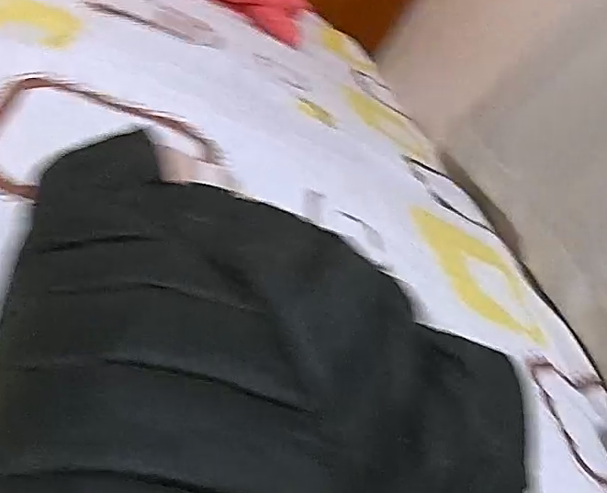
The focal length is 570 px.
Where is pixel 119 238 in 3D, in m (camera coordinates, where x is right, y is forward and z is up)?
(-0.079, 0.238, 0.006)

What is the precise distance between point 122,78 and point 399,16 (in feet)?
4.589

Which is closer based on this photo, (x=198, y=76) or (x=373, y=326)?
(x=373, y=326)

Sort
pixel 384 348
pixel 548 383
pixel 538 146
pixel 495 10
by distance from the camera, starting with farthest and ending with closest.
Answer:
1. pixel 495 10
2. pixel 538 146
3. pixel 548 383
4. pixel 384 348

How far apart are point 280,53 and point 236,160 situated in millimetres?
624

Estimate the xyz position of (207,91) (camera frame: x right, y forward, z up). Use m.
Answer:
(-0.128, 0.744, 0.215)

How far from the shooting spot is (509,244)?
1004mm

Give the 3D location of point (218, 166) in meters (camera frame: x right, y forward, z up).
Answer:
(-0.088, 0.584, 0.085)

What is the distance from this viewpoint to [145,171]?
0.282 meters

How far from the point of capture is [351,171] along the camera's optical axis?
0.822m

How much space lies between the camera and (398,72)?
1.665m

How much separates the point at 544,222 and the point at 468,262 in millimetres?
218

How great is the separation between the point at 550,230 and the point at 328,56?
2.621ft

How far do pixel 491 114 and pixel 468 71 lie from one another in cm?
27.5

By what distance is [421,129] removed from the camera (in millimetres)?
1408

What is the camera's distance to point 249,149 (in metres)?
0.668

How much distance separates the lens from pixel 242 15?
1233mm

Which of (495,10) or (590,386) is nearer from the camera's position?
(590,386)

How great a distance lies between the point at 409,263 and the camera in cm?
68.7

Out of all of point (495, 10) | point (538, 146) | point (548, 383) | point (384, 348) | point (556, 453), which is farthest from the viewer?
point (495, 10)

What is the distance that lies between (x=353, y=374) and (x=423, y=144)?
1153 mm

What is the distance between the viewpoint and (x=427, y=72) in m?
1.519

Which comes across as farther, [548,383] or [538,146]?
[538,146]
